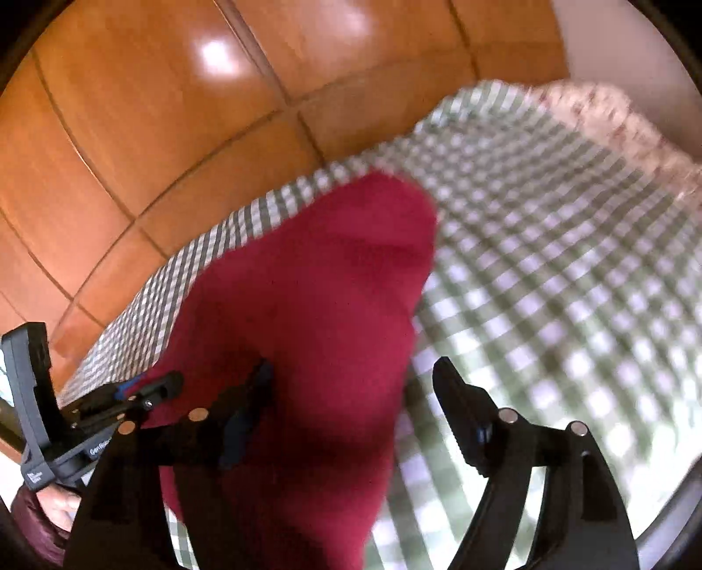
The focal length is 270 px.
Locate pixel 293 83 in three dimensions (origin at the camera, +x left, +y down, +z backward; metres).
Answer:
(0.096, -0.346, -0.344)

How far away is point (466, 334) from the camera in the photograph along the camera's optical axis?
0.146 m

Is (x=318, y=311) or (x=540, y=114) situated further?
(x=540, y=114)

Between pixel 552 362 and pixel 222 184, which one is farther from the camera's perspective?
pixel 222 184

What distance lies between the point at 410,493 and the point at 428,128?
18.43 inches

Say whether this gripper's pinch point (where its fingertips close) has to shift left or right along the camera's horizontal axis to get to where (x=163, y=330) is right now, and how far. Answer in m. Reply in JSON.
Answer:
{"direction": "left", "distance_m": 0.284}

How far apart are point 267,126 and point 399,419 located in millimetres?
475

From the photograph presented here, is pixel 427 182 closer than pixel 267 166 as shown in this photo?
Yes

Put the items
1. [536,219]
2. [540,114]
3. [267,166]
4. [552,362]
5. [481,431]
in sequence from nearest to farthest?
[481,431] → [552,362] → [536,219] → [540,114] → [267,166]

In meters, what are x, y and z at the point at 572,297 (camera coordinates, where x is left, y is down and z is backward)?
(-0.150, 0.004, -0.138)

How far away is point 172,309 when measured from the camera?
0.364m

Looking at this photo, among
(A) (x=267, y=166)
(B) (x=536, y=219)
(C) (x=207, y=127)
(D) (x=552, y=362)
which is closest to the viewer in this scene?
(D) (x=552, y=362)

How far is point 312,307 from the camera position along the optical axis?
5.19 inches

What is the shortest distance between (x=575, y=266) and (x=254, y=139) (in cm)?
49.3

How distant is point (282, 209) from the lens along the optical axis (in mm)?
373

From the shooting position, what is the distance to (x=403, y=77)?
1.175ft

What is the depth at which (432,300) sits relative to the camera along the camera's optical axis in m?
0.172

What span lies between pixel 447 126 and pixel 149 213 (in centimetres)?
56.7

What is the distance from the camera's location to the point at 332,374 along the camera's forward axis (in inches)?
4.30

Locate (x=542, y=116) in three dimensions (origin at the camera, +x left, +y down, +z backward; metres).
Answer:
(-0.291, -0.267, -0.269)

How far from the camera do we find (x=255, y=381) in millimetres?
100

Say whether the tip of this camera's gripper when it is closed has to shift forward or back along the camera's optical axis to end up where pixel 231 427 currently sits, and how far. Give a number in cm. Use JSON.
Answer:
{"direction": "back", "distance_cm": 5.8}

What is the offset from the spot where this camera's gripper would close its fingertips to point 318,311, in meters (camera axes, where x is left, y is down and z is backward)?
(0.017, -0.027, 0.000)

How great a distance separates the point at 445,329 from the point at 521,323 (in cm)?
4.9

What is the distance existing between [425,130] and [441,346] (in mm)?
382

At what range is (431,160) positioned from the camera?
31.2 cm

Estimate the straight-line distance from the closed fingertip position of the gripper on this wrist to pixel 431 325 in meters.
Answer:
0.059
